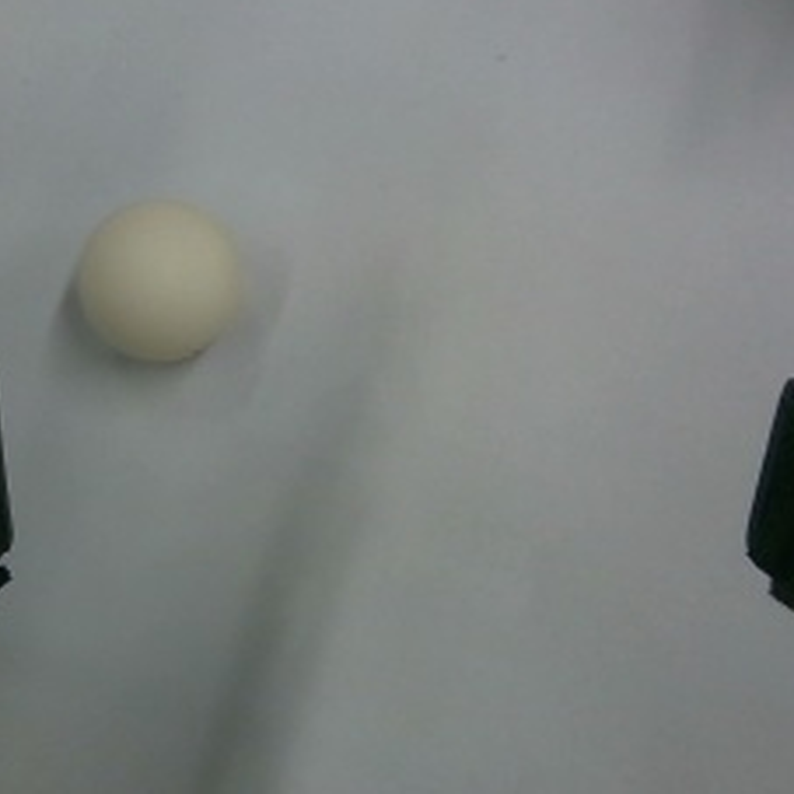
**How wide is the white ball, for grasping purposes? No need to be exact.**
4cm

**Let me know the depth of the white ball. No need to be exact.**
17cm

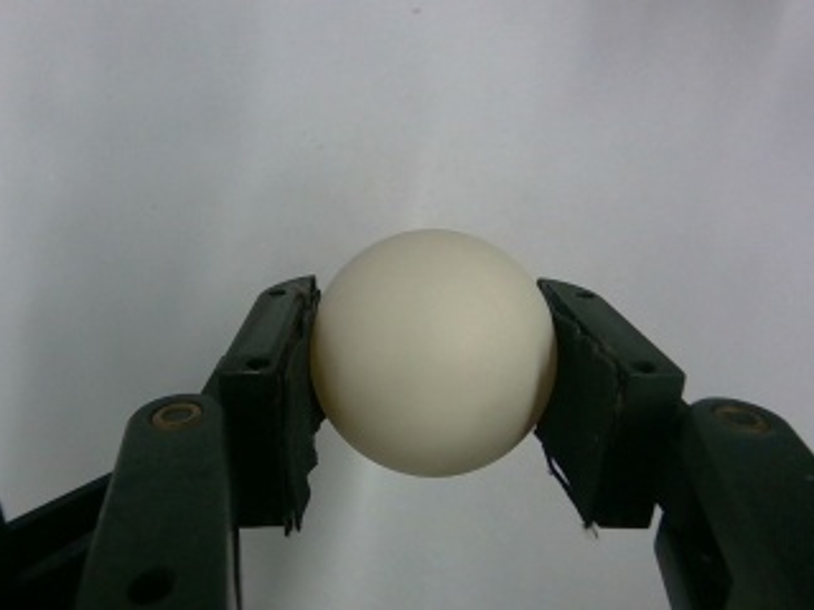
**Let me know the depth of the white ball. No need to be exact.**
7cm

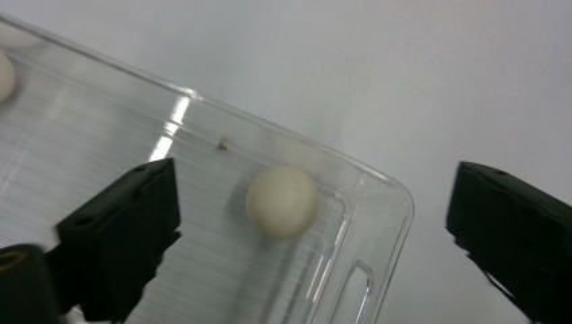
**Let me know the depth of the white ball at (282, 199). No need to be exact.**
16cm

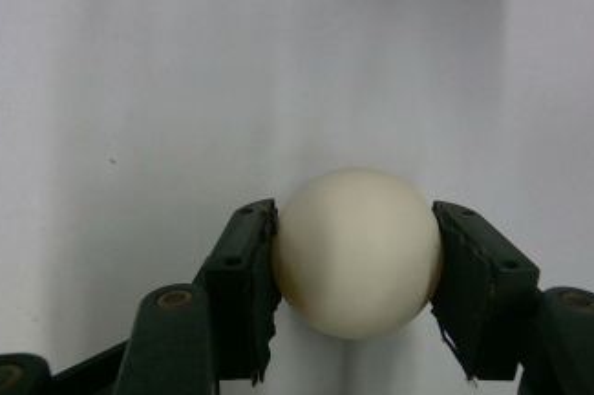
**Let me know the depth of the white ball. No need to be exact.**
7cm

